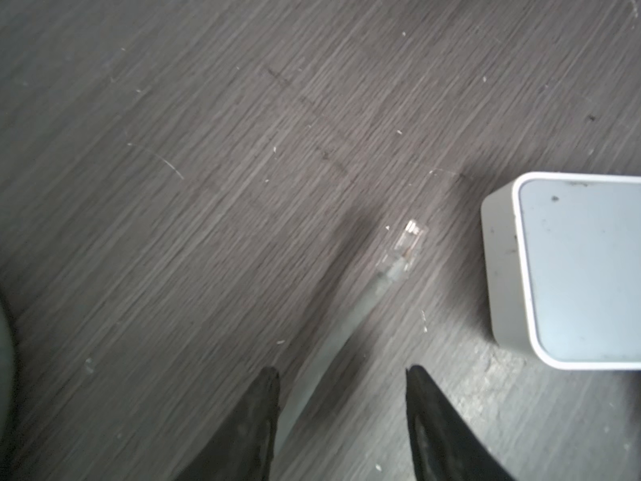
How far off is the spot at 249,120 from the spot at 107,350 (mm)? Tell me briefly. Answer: ~109 mm
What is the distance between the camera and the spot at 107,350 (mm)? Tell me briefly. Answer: Around 118 mm.
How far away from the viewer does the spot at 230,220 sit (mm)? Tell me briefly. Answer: It's about 123 mm away.
